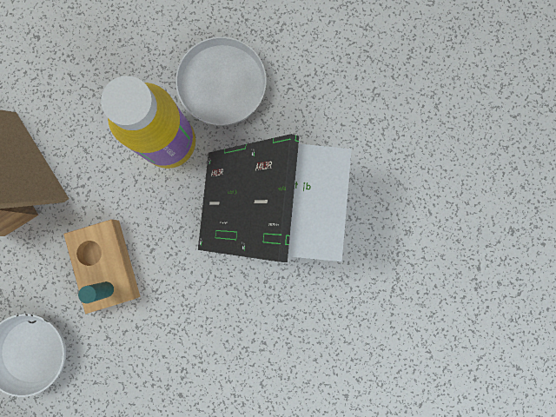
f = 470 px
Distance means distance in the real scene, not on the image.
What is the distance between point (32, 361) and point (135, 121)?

223 mm.

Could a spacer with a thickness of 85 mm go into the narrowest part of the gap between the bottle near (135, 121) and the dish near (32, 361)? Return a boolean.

True

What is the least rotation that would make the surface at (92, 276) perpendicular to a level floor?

90 deg.

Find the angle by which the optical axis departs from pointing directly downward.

4 deg.

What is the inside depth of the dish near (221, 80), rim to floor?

10 mm.

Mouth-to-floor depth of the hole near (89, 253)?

12 mm.

